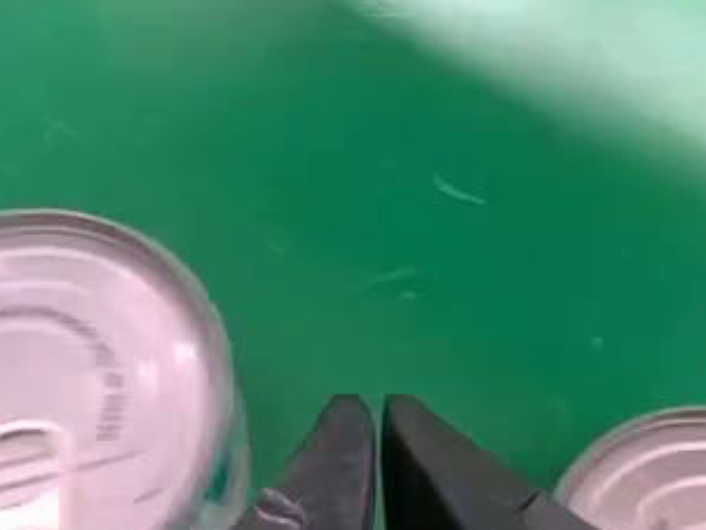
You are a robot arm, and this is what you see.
- If you measured straight from the surface at (245, 331) to the surface at (341, 479) with a ruler, what would you get?
- About 14.5 cm.
- Please tell me the depth of the surface at (188, 437) as seen from the camera.
- About 13.6 cm.
- Which one is more in the foreground, the surface at (17, 390) or the surface at (587, 41)?
- The surface at (17, 390).
- Which has the lower depth value, the surface at (341, 479) or the surface at (355, 188)?
- The surface at (341, 479).
